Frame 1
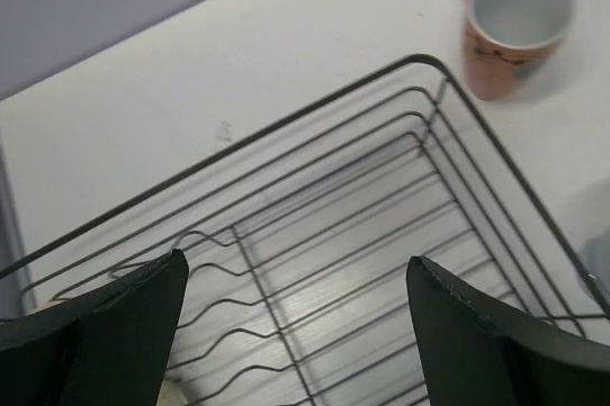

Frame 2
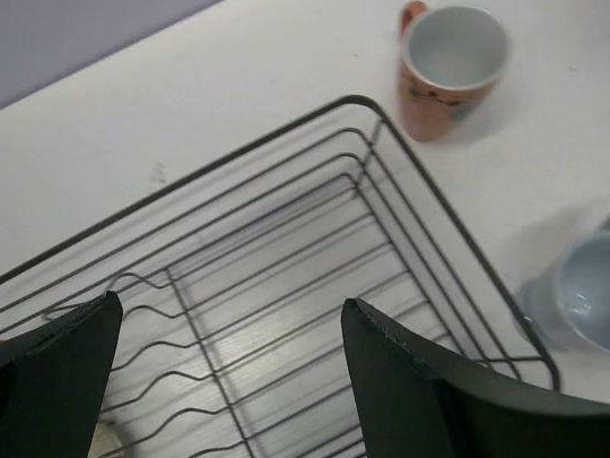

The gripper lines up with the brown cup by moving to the right.
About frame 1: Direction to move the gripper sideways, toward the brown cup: right.
